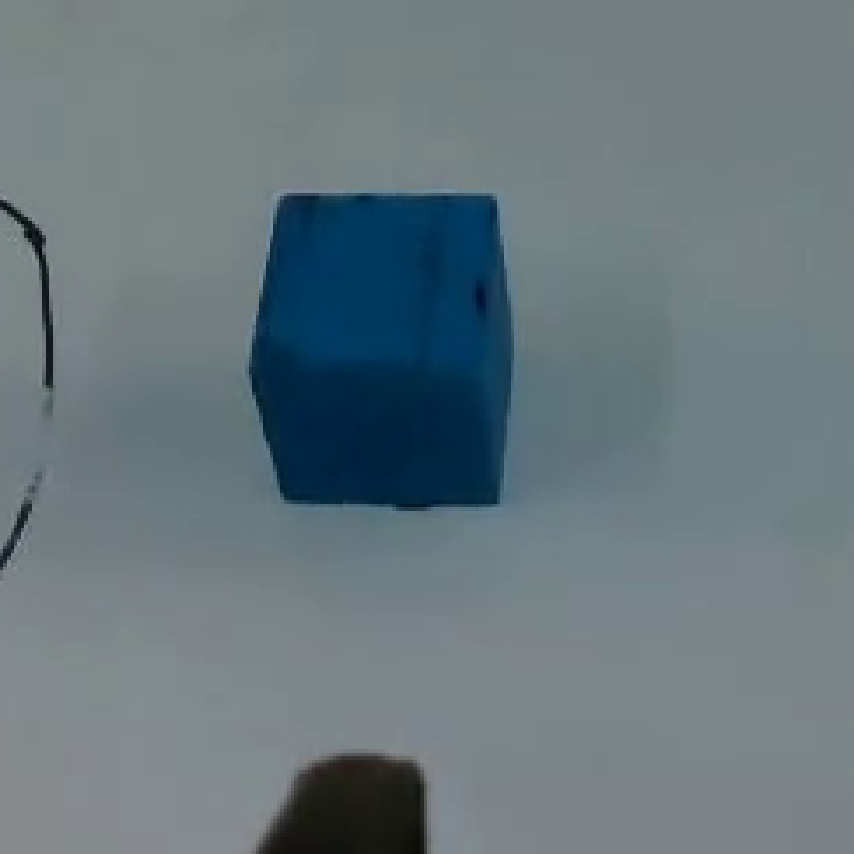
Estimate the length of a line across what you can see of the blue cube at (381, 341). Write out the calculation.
Real size ≈ 6.8 cm
Edges: (381, 194), (381, 502)
Size in the image = 502 - 194 = 308 px
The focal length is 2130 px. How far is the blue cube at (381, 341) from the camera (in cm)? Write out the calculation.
Depth = focal length · real size / size in the image = 2130 · 6.8 / 308 = 47.0 cm
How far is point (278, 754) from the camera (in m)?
0.437
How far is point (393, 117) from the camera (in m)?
0.554
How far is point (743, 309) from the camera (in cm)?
50.3
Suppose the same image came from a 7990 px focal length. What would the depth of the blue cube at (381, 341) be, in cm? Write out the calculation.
Depth = focal length · real size / size in the image = 7990 · 6.8 / 308 = 176.4 cm
